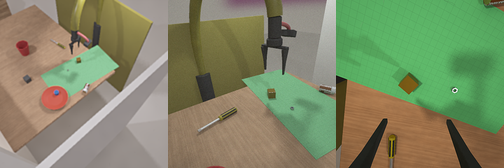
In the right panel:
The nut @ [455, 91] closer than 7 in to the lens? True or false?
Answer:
false
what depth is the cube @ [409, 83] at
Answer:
8.7 in
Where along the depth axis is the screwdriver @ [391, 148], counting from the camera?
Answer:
11.7 in
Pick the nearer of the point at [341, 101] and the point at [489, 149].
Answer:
the point at [489, 149]
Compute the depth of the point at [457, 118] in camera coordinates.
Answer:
11.4 in
